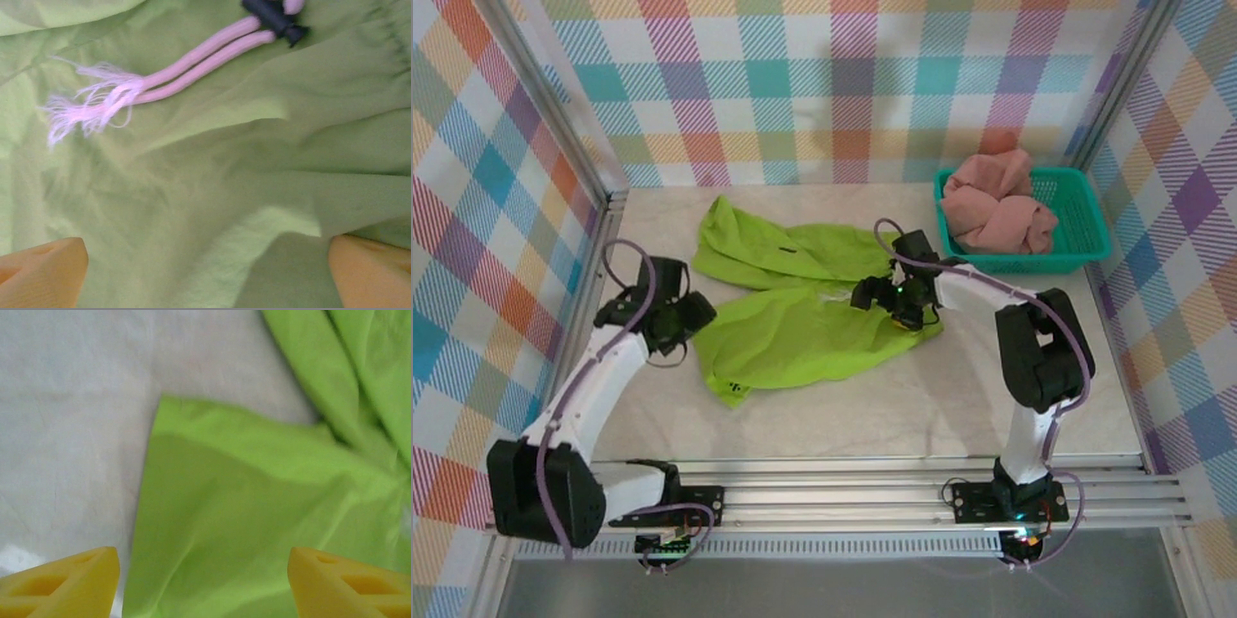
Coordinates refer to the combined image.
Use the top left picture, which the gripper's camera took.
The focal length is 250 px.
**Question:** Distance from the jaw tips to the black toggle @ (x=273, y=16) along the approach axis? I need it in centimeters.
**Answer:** 4 cm

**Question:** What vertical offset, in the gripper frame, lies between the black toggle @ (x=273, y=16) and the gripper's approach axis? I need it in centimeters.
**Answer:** up: 8 cm

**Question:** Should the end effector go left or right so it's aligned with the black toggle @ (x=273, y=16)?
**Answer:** right

